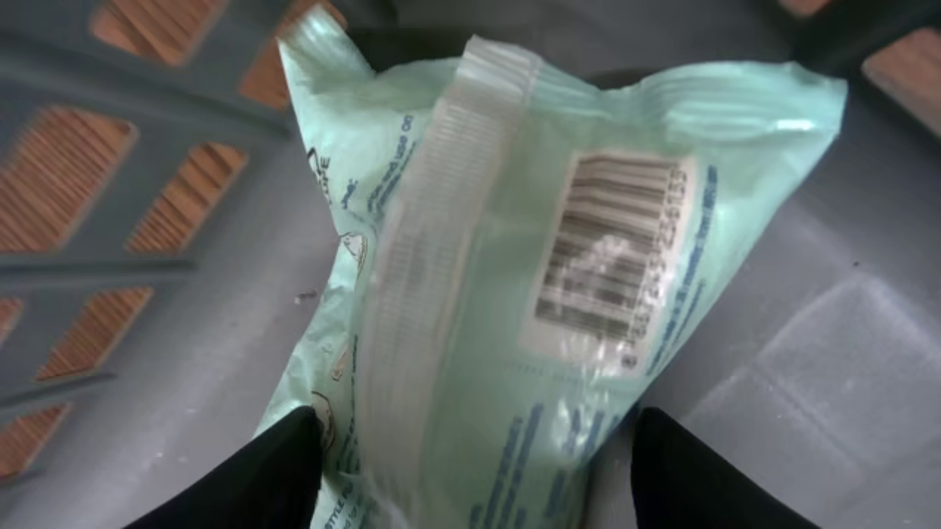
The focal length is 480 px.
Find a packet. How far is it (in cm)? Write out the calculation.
Position in the image: (585, 200)
Edge pixels: (406, 169), (678, 349)
Span in pixels = sqrt((678 - 406)**2 + (349 - 169)**2) = 326 px
Physical span ~ 5.1 cm
Depth = focal length * physical span / span in pixels = 480 * 5.1 / 326 = 7.5 cm
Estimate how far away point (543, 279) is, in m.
0.074
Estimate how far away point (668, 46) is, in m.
0.089
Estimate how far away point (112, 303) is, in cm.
9.7
